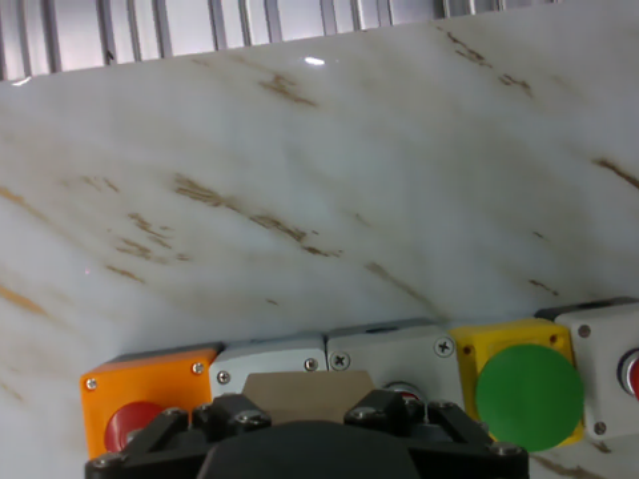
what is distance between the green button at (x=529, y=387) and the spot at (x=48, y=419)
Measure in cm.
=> 32.2 cm
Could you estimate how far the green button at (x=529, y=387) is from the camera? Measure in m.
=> 0.339 m
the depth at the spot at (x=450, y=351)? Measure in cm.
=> 34.4 cm
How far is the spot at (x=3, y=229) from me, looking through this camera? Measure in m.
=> 0.426 m
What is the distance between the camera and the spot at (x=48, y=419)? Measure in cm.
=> 42.4 cm
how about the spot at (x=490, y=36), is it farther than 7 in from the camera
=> yep
